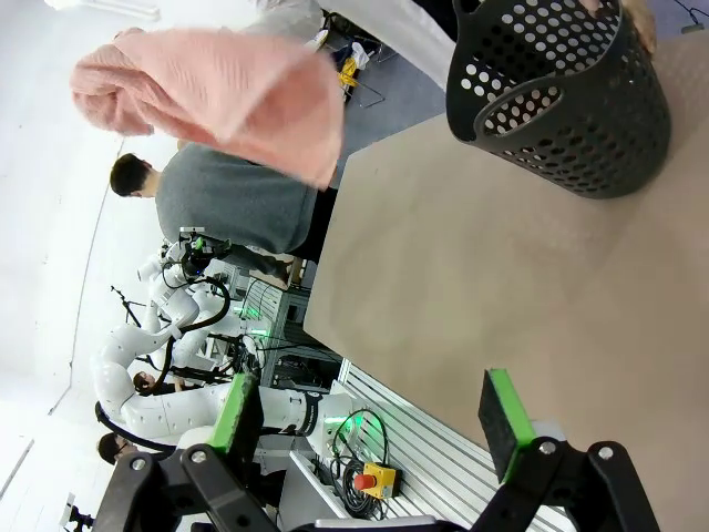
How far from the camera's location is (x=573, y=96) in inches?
10.47

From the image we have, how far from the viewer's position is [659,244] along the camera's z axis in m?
0.356

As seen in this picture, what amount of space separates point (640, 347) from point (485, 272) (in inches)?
11.43

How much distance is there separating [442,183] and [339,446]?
77.1 cm

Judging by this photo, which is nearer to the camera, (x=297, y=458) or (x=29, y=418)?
(x=297, y=458)

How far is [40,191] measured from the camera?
317.7 centimetres

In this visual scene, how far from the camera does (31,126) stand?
9.940 ft

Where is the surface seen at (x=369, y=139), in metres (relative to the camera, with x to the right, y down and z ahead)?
(0.115, -1.220, 3.504)

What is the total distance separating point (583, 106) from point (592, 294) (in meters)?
0.244

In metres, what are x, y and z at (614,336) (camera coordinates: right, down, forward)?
(0.294, 0.072, 0.387)

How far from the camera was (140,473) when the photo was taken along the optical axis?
0.283ft

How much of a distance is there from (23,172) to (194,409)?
13.139 ft

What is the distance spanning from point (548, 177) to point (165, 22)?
4755mm

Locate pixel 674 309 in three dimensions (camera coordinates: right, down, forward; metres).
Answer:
(0.334, 0.039, 0.325)

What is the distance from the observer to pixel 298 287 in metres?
2.210

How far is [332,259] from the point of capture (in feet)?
3.906

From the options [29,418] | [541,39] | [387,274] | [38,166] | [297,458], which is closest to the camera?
[541,39]

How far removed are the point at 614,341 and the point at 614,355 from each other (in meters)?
0.015

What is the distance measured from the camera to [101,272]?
357.4 cm

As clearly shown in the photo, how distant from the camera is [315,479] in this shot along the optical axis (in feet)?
3.666

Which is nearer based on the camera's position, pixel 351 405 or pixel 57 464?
pixel 351 405

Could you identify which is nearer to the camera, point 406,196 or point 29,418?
point 406,196

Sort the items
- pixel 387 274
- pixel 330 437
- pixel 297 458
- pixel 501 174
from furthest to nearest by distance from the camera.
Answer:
pixel 297 458 > pixel 330 437 > pixel 387 274 > pixel 501 174
